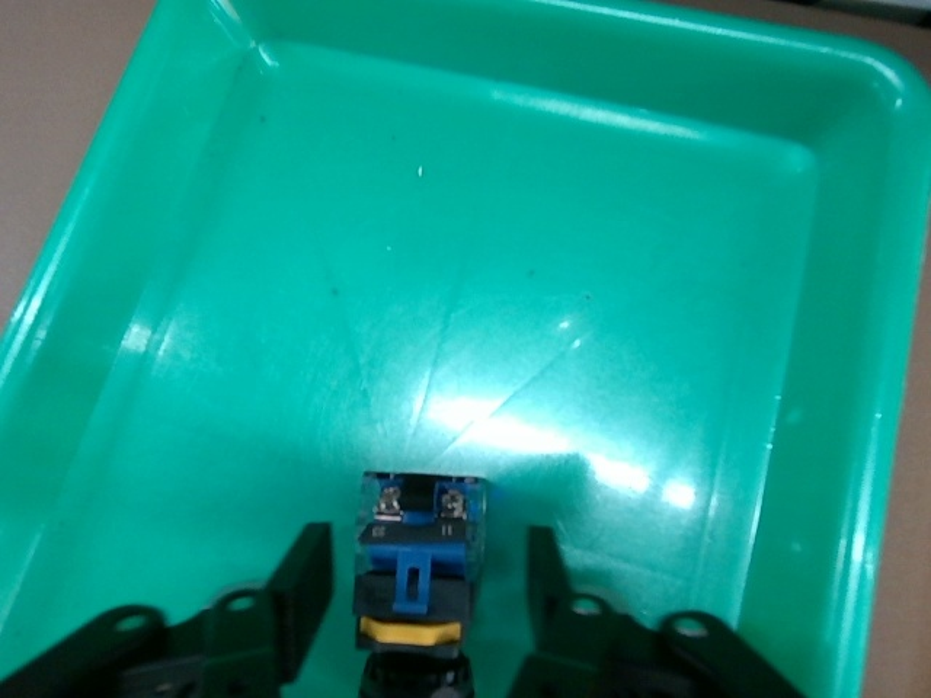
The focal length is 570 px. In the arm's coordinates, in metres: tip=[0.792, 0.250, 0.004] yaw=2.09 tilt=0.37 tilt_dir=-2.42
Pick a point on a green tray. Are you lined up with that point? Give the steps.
Green tray: at (584, 255)
Going straight down, the gripper lands at: (432, 556)
Offset right in the image ≈ 0.050 m
Offset up in the image ≈ 0.094 m
Image right, in the arm's axes = (cos(yaw), sin(yaw)) = (cos(2.09), sin(2.09)) = (-0.496, 0.868)
Image up, in the arm's axes = (-sin(yaw), cos(yaw)) = (-0.868, -0.496)
Move = offset right × image right + offset up × image up = 0.050 × (-0.496, 0.868) + 0.094 × (-0.868, -0.496) = (-0.106, -0.003) m
Target = tip + move = (0.792, 0.250) + (-0.106, -0.003) = (0.686, 0.247) m
Length of the move = √((-0.106)² + (-0.003)²) = 0.106 m
Lined up (within 0.02 m)? 0.106 ≥ 0.02, so no
